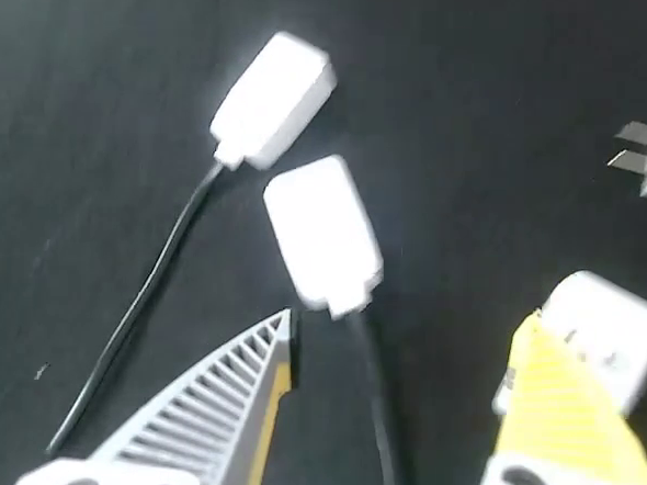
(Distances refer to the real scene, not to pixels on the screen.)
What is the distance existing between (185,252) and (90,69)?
0.398ft

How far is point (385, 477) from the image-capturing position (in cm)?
16.6

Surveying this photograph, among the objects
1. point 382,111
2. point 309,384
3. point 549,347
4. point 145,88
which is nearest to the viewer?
point 549,347

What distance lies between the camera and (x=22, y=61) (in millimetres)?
266

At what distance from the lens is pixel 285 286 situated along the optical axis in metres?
0.20

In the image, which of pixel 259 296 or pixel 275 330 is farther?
pixel 259 296

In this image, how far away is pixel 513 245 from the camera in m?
0.19

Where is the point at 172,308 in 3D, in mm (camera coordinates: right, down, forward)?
(-61, 27, 201)

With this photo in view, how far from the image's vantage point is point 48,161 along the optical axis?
9.38 inches

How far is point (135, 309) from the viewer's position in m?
0.20

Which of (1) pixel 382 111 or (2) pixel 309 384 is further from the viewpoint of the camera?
(1) pixel 382 111

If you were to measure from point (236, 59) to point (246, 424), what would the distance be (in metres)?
0.20

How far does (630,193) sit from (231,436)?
0.17 m

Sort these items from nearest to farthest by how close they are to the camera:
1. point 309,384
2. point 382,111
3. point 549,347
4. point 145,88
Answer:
point 549,347, point 309,384, point 382,111, point 145,88

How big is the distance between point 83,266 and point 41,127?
0.08 m

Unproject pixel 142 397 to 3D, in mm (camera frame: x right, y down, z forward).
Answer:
(-69, 59, 191)

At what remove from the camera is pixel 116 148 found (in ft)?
0.77

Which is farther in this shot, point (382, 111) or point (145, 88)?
point (145, 88)

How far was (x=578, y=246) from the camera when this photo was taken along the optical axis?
0.18 metres

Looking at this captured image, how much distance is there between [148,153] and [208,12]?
0.274ft

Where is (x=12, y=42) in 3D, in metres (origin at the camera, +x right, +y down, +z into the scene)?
(-0.172, -0.111, 0.273)

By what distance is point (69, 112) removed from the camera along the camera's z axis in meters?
0.25

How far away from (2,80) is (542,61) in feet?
0.88
